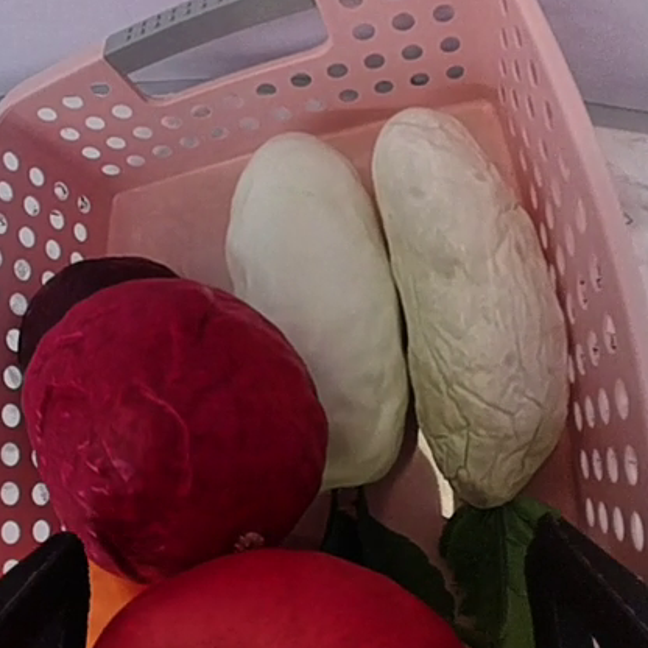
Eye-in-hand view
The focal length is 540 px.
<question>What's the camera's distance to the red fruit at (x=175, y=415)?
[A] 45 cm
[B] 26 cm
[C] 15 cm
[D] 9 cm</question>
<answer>[D]</answer>
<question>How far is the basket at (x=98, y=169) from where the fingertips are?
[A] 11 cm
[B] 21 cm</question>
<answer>[B]</answer>
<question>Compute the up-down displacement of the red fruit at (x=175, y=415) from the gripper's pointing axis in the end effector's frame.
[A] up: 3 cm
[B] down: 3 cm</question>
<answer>[A]</answer>
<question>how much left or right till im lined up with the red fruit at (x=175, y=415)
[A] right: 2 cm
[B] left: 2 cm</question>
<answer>[B]</answer>
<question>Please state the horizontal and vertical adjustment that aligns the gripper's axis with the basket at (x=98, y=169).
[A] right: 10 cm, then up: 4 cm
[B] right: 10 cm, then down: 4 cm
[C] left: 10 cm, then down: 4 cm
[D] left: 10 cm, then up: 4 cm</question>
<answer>[D]</answer>
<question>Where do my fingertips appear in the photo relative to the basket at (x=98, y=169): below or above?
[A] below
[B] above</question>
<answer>[A]</answer>
